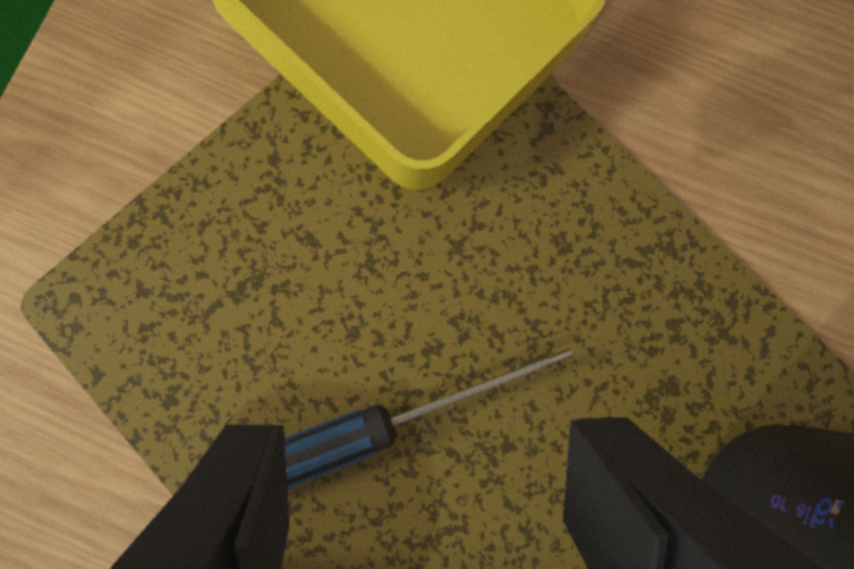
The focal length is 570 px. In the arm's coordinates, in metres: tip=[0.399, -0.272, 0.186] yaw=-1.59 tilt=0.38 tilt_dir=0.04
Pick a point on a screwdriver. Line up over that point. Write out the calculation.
Screwdriver: pixel (372, 430)
Where the gripper would land: (401, 411)
Gap right in the picture ≈ -0.012 m
Gap up in the picture ≈ -0.005 m
Picture right, in the arm's axes = (cos(yaw), sin(yaw)) = (cos(-1.59), sin(-1.59)) = (-0.019, -1.000)
Picture up, in the arm's axes = (-sin(yaw), cos(yaw)) = (1.000, -0.019)
Move = gap right × picture right + gap up × picture up = -0.012 × (-0.019, -1.000) + (-0.005) × (1.000, -0.019) = (-0.005, 0.012) m
New position = tip + move = (0.399, -0.272) + (-0.005, 0.012) = (0.394, -0.260) m
Length of the move = √((-0.005)² + 0.012²) = 0.013 m
Lined up before the move (within 0.02 m)? 0.013 < 0.02, so yes
